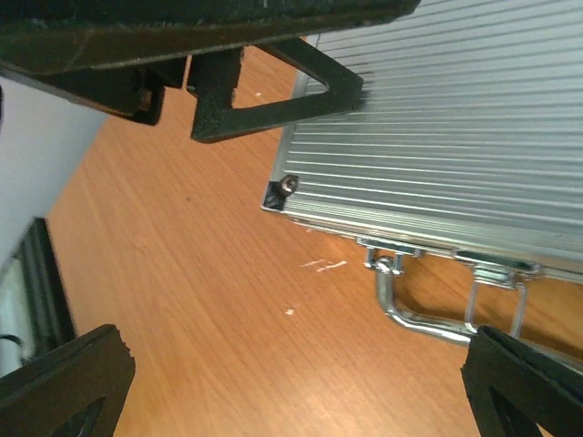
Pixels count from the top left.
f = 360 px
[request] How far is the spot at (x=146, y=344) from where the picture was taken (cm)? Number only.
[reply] 30.7
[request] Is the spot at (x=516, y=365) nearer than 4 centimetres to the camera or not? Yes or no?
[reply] No
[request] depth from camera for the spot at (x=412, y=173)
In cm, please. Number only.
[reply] 14.1
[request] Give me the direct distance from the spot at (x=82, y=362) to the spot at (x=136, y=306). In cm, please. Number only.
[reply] 27.8
